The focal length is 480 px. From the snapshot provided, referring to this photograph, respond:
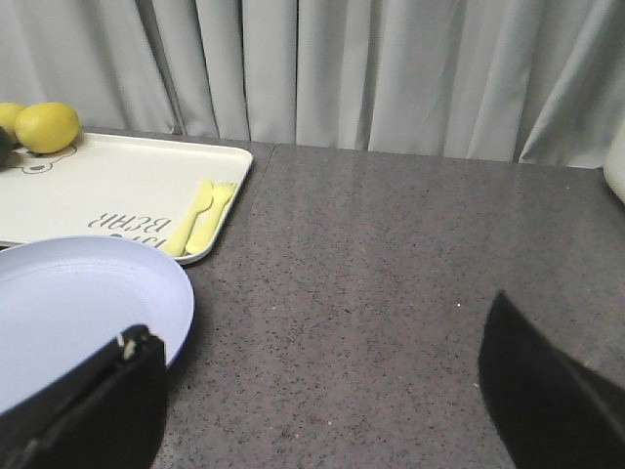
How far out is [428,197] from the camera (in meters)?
0.624

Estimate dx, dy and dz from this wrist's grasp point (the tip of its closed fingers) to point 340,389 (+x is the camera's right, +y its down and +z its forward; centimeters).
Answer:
(2.1, 9.5, 25.3)

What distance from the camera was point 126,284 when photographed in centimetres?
44.8

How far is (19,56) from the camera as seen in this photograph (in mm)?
713

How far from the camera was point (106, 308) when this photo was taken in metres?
0.427

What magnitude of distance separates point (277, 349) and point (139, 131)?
1.632 feet

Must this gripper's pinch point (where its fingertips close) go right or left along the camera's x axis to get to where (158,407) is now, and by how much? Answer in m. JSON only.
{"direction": "left", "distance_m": 0.038}

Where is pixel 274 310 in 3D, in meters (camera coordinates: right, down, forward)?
(-0.031, 0.079, 0.437)

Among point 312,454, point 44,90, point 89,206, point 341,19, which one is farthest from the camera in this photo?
point 44,90

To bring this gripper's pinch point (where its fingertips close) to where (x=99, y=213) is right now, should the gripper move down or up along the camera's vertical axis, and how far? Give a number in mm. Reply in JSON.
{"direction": "up", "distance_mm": 43}

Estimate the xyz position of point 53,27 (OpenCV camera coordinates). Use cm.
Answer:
(-35.9, -27.3, 67.9)

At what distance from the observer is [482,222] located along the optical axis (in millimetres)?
580

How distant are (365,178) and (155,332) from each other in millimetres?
365

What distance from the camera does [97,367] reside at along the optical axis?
91 mm

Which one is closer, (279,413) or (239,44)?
(279,413)

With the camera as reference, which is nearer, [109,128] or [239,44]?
[239,44]

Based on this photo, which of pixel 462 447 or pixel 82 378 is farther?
pixel 462 447

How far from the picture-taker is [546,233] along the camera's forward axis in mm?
568

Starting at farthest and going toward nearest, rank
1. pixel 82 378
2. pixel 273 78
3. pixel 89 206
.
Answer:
pixel 273 78 > pixel 89 206 > pixel 82 378

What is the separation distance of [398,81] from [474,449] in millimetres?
485

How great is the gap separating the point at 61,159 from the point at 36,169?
0.036 m

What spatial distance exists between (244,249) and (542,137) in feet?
1.576

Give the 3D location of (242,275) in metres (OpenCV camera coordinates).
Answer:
(-0.066, 0.051, 0.477)

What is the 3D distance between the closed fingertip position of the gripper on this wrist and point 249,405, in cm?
26.3

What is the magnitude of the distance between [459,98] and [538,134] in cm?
13.1

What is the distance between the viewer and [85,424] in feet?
0.268

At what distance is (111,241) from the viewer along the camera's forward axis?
465mm
